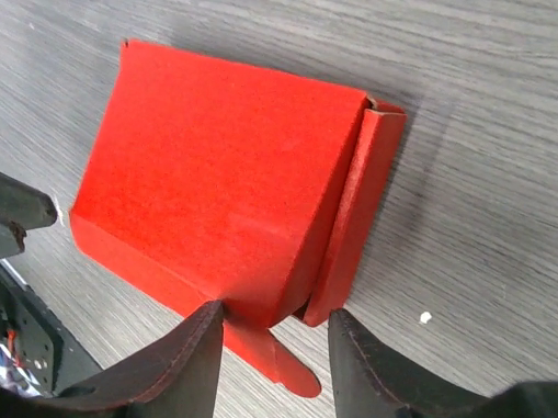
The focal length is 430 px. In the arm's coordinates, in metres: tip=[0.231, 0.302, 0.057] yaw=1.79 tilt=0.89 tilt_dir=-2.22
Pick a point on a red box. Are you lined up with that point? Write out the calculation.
Red box: pixel (235, 178)
Where the gripper would land if lowered straight down: (274, 314)
Error right in the image: about -0.016 m
Error up in the image: about 0.046 m
Image right, in the arm's axes = (cos(yaw), sin(yaw)) = (cos(1.79), sin(1.79)) = (-0.217, 0.976)
Image up, in the arm's axes = (-sin(yaw), cos(yaw)) = (-0.976, -0.217)
Move = error right * image right + error up * image up = -0.016 * (-0.217, 0.976) + 0.046 * (-0.976, -0.217) = (-0.041, -0.026) m
New position = tip + move = (0.231, 0.302) + (-0.041, -0.026) = (0.190, 0.276) m
Length of the move = sqrt((-0.041)^2 + (-0.026)^2) = 0.049 m
Lined up (within 0.02 m)? 0.049 >= 0.02, so no
